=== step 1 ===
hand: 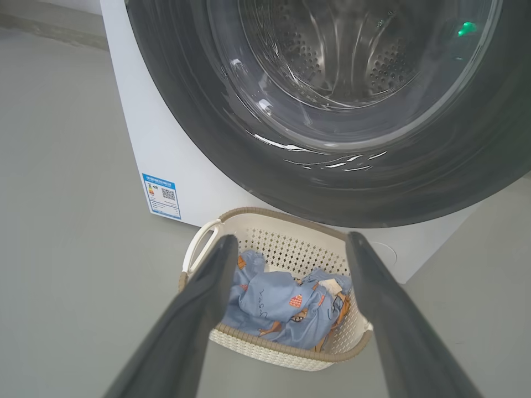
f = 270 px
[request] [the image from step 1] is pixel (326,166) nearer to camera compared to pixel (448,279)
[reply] Yes
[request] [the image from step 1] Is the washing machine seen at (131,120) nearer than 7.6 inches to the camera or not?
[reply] No
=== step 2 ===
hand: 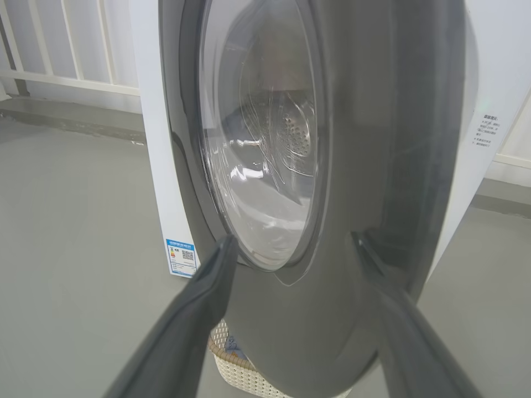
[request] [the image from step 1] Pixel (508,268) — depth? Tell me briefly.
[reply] The z-distance from the camera to pixel (508,268) is 24.0 inches.
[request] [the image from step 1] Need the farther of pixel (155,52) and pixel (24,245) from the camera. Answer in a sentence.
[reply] Measured from the camera, the farther of pixel (155,52) and pixel (24,245) is pixel (24,245).
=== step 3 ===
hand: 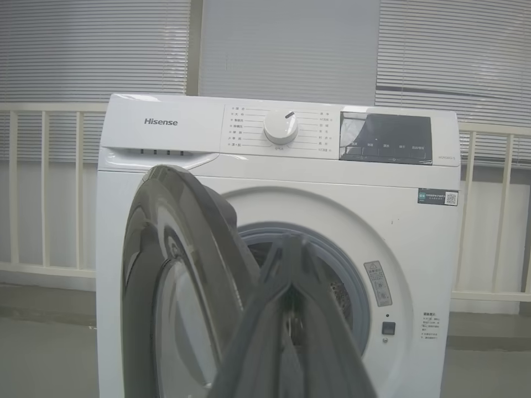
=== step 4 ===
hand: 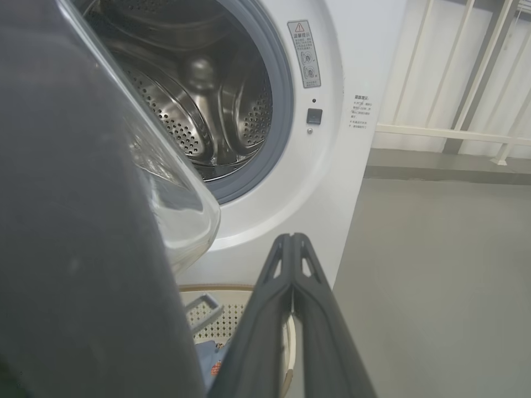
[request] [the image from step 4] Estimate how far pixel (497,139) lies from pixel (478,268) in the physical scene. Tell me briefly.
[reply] The distance of pixel (478,268) from pixel (497,139) is about 33.1 inches.
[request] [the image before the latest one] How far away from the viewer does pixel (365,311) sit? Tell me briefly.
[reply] Looking through the camera, pixel (365,311) is about 17.6 inches away.
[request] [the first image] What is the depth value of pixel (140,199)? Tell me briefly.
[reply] Along the camera's viewing axis, pixel (140,199) is 25.5 inches out.
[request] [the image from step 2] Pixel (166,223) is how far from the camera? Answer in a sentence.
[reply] From where the picture was taken, pixel (166,223) is about 23.2 inches away.
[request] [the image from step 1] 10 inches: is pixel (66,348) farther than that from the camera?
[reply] Yes
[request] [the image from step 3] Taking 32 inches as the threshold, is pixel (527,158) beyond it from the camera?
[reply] Yes
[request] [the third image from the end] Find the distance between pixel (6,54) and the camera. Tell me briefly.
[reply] Pixel (6,54) sits 49.6 inches from the camera.
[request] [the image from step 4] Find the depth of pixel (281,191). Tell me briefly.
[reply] The camera is separated from pixel (281,191) by 17.4 inches.
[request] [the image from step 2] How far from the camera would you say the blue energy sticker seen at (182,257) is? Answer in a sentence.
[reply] Relative to the camera, the blue energy sticker seen at (182,257) sits at a depth of 24.7 inches.
